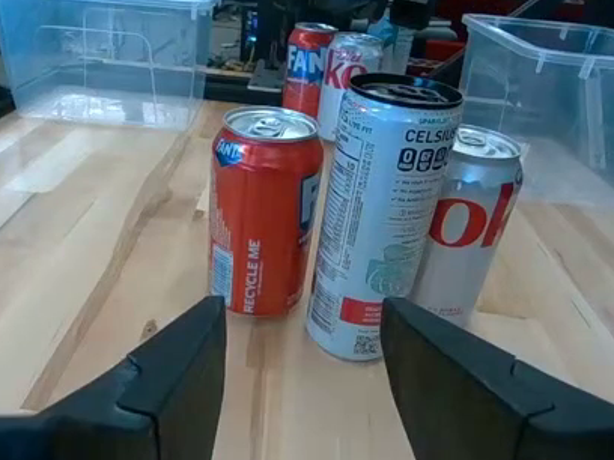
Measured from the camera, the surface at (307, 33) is 57.9 centimetres away.
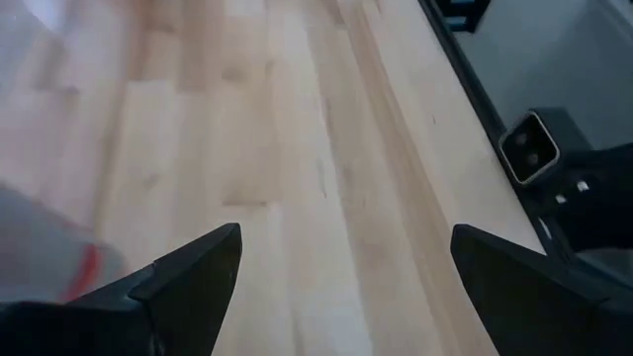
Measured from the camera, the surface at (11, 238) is 13.2 centimetres away.
